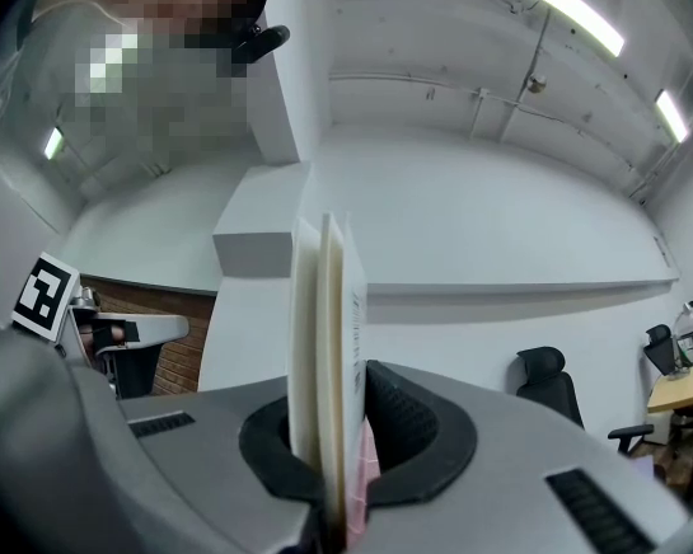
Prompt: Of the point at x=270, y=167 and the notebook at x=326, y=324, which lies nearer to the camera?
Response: The notebook at x=326, y=324

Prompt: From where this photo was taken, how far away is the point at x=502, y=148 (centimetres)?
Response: 132.2 cm

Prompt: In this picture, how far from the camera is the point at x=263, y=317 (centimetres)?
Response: 78.4 cm

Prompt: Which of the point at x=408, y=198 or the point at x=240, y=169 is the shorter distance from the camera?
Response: The point at x=408, y=198

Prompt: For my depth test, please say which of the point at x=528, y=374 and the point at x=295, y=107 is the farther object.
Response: The point at x=295, y=107

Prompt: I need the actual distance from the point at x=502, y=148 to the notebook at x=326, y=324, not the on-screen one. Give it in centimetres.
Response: 239.4 cm

